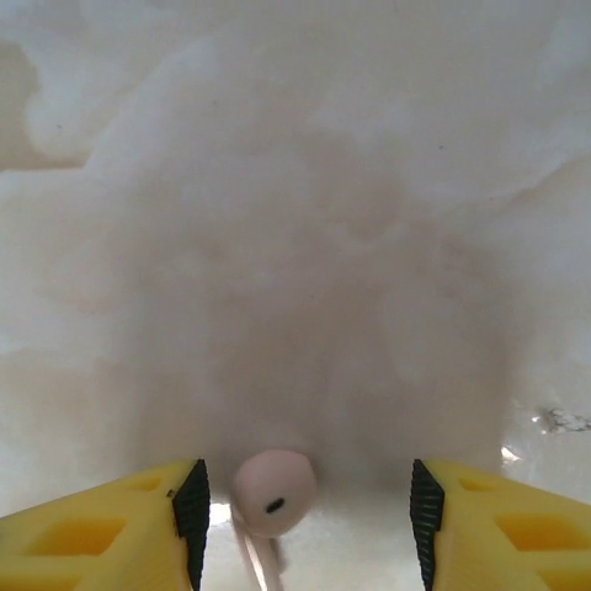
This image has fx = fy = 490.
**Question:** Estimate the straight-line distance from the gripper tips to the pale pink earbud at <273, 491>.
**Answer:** 8 millimetres.

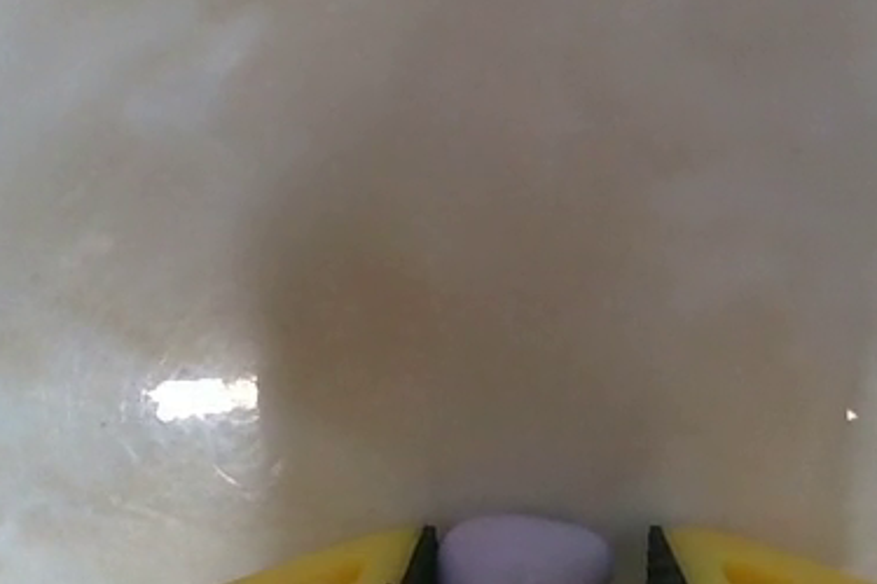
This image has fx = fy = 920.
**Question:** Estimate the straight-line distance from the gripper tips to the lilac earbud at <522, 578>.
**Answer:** 7 millimetres.

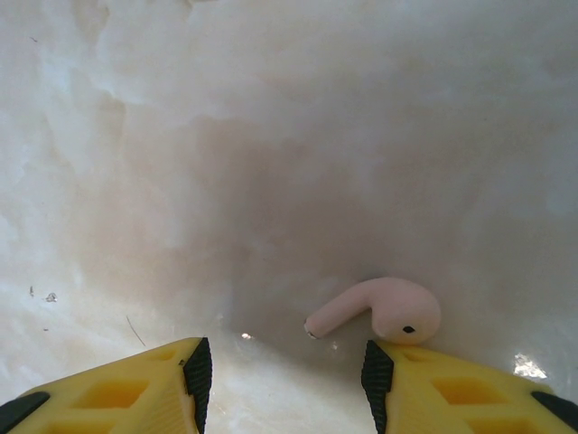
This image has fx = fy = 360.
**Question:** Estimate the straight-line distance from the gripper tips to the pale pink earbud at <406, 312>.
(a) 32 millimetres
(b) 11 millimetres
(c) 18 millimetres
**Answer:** a

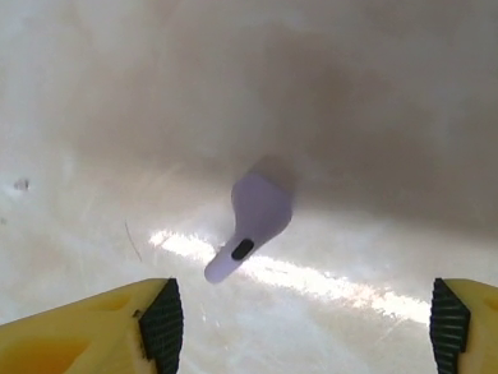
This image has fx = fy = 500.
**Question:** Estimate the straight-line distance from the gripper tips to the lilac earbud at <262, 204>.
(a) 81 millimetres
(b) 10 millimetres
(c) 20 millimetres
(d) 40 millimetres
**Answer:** d

